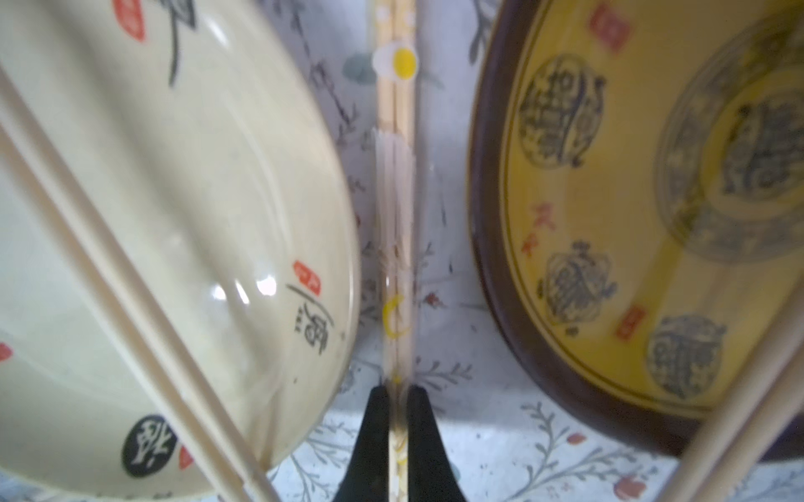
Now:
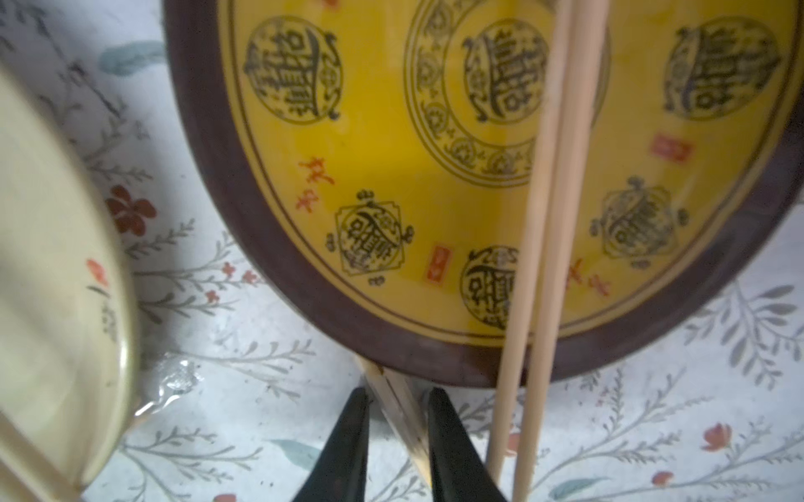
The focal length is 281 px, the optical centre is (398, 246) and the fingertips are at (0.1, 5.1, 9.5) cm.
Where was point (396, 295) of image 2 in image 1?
[586, 348]
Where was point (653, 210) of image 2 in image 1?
out of view
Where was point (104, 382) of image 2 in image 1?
[292, 378]
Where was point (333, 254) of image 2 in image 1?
[540, 300]
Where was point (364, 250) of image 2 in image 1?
[566, 299]
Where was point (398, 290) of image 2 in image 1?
[589, 344]
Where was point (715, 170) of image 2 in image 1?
out of view
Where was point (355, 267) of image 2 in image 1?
[556, 316]
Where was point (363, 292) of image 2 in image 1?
[561, 341]
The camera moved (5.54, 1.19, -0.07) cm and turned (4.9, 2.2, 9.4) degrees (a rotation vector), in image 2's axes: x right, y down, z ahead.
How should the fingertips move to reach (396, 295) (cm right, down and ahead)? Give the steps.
Same point in image 1: (586, 348)
Lens distortion: small
With the camera's turn undone = (586, 348) rotated by (-4.9, -2.2, -9.4) degrees = (592, 341)
Shift in x = 592 - 396 = 196 px
Pixels from centre = 592 - 398 = 194 px
Depth = (focal length * move right - pixels from centre * move ahead) / shift = (281 * 5.54 - 194 * (-0.07)) / 196 = (1556.74 - (-13.58)) / 196 = 1570.32 / 196 = 8.0 cm
Right of the camera = (x - centre x) * depth / focal length = (396 - 398) * 8.0 / 281 = -0.1 cm
Down from the camera = (y - centre y) * depth / focal length = (295 - 246) * 8.0 / 281 = 1.4 cm
Offset = (right, down, depth) - fingertips = (-0.1, 1.4, 8.0) - (0.1, 5.1, 9.5) = (-0.2, -3.7, -1.5) cm
Is that point where the fingertips would close? no
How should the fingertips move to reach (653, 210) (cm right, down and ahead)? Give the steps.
Same point in image 1: out of view, so can't triangulate
Depth ~ 8.1 cm
Right of the camera = (x - centre x) * depth / focal length = (653 - 398) * 8.1 / 281 = 7.4 cm
Down from the camera = (y - centre y) * depth / focal length = (210 - 246) * 8.1 / 281 = -1.0 cm
Offset = (right, down, depth) - fingertips = (7.4, -1.0, 8.1) - (0.1, 5.1, 9.5) = (7.3, -6.1, -1.4) cm
Is that point where the fingertips would close? no
